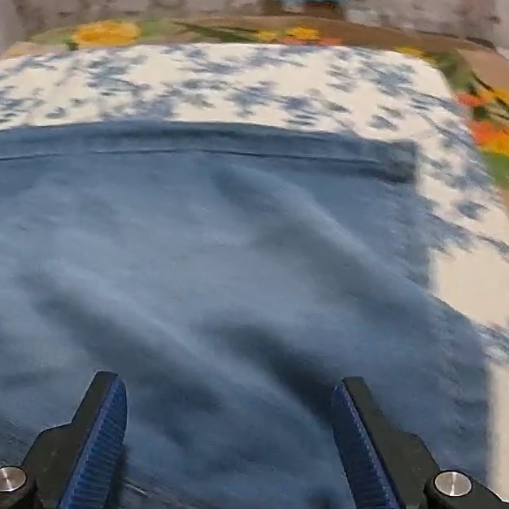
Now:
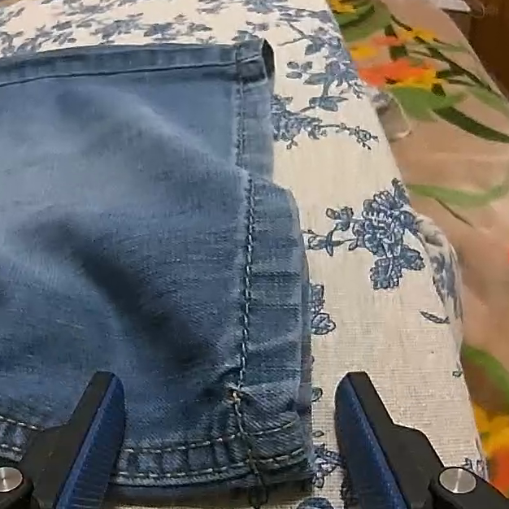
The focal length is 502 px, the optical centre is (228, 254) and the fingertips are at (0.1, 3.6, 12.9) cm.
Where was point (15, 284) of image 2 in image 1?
[211, 387]
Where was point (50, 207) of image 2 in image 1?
[235, 307]
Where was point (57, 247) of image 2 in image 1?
[246, 350]
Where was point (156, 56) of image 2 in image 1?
[311, 144]
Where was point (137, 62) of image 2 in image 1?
[292, 147]
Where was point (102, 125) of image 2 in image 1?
[269, 216]
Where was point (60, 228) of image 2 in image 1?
[250, 331]
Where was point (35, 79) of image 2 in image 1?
[185, 150]
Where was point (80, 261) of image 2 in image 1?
[277, 369]
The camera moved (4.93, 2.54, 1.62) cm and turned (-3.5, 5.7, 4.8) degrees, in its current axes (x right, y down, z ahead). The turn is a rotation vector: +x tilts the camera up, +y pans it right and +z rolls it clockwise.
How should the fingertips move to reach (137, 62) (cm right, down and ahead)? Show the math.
Match in image 1: (292, 147)
Lens distortion: too large to triangulate
Estimated depth ≈ 24.5 cm
Right of the camera ≈ -4.8 cm
Down from the camera ≈ -10.0 cm
Offset = (right, down, depth) − fingertips = (-4.8, -10.0, 24.5) − (0.1, 3.6, 12.9) = (-4.9, -13.6, 11.6) cm
Would closing now pinch that exact spot? no
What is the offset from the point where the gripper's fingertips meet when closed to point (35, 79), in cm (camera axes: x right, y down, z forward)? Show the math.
Match in image 1: (185, 150)
Lens distortion: too large to triangulate
Estimated depth ≈ 24.8 cm
Right of the camera ≈ -10.5 cm
Down from the camera ≈ -9.6 cm
Offset = (right, down, depth) − fingertips = (-10.5, -9.6, 24.8) − (0.1, 3.6, 12.9) = (-10.6, -13.2, 11.9) cm
Would closing now pinch that exact spot? no
